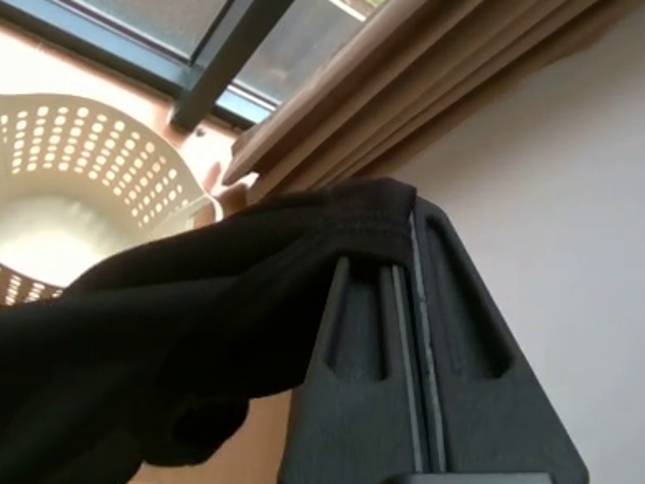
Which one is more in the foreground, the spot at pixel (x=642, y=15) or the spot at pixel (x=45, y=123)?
The spot at pixel (x=642, y=15).
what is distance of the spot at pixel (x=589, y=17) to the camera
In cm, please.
76.0 cm.
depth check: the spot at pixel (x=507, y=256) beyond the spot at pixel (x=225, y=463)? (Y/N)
N.
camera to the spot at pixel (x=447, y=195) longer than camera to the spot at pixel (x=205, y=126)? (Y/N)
N.
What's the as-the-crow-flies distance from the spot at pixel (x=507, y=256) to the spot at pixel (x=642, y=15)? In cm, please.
38.0 cm.
